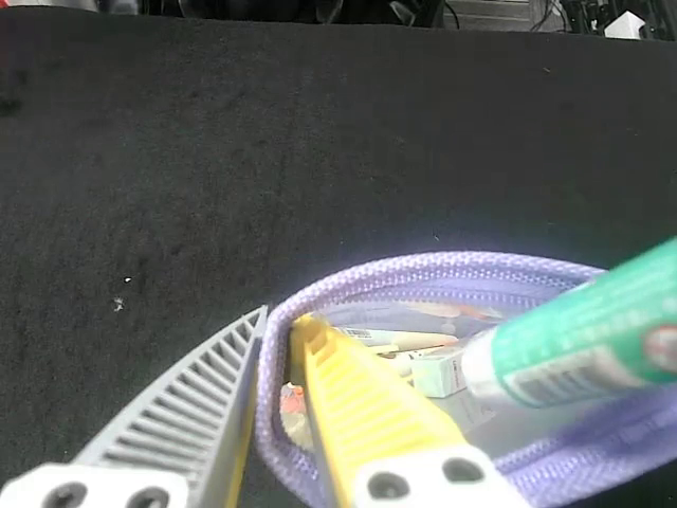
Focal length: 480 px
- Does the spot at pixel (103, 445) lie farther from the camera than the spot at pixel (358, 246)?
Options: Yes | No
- No
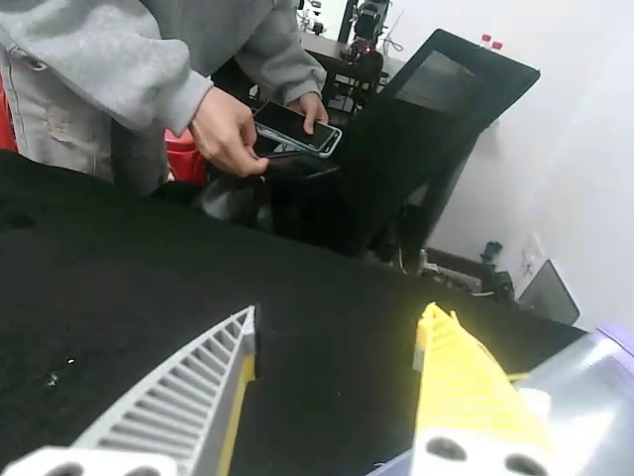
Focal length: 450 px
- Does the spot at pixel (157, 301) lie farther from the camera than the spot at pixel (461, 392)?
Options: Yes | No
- Yes
